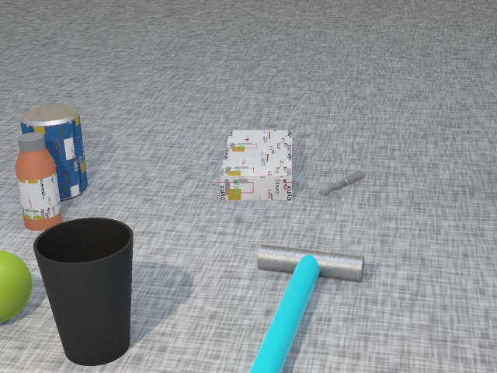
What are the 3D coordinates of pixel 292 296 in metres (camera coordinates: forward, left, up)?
(0.724, -0.042, -0.105)

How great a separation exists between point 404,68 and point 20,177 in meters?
0.881

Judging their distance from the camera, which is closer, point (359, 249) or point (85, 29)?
point (359, 249)

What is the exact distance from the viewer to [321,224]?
0.913m

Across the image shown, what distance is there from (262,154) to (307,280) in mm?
306

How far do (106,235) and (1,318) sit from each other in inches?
5.27

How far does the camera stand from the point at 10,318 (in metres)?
0.732

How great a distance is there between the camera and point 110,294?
2.115 feet

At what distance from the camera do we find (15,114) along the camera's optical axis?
51.68 inches

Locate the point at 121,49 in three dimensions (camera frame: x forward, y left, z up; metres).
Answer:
(1.712, 0.286, 0.308)

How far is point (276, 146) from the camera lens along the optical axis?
1.050 metres

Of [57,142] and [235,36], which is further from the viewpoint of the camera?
[235,36]

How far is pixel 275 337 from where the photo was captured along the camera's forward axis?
664mm

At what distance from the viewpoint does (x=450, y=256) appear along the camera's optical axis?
83.7 cm

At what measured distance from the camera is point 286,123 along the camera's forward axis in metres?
1.241

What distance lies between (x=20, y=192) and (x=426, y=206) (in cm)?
49.5

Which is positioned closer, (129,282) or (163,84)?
(129,282)
